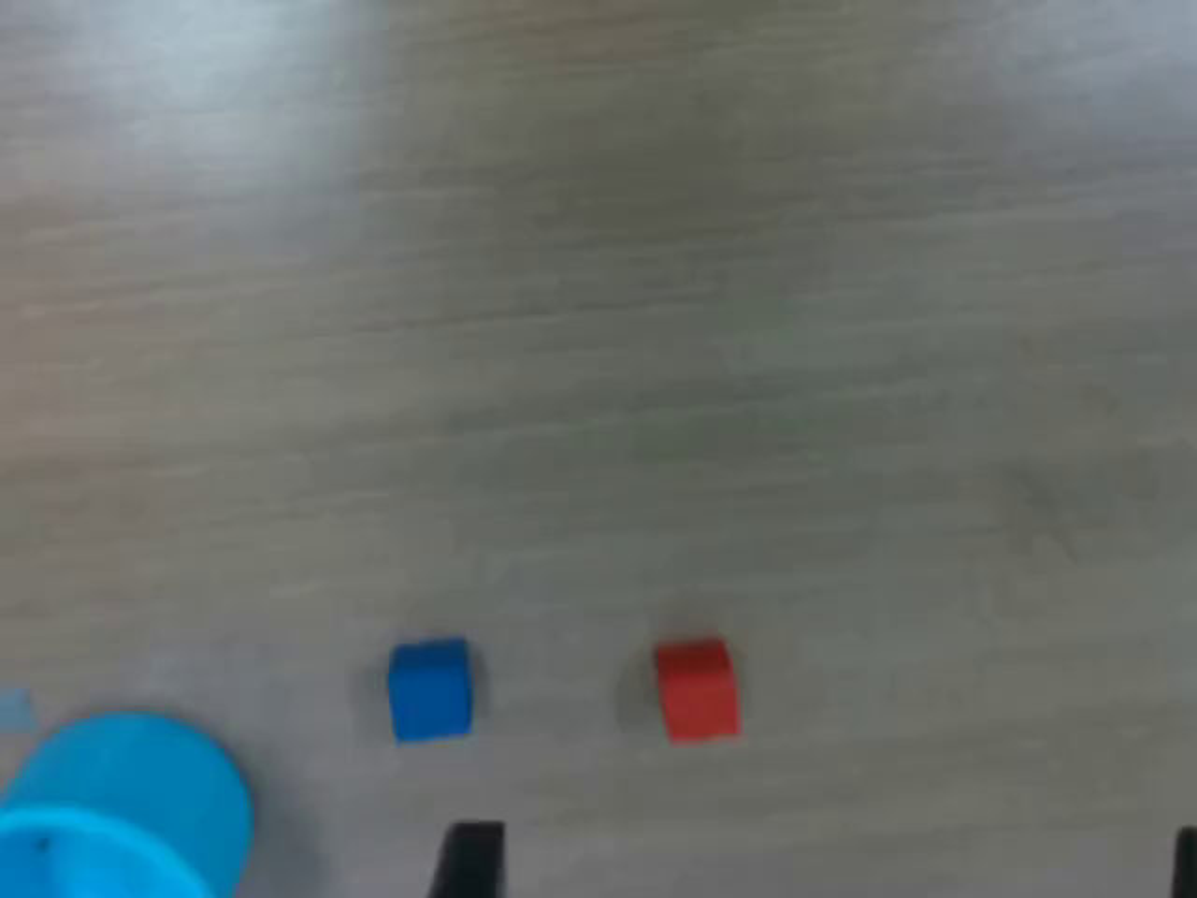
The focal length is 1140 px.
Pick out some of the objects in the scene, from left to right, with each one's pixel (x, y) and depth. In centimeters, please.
1. light blue cup: [122, 805]; 35.2 cm
2. blue cube: [431, 698]; 38.8 cm
3. red cube: [696, 681]; 39.4 cm

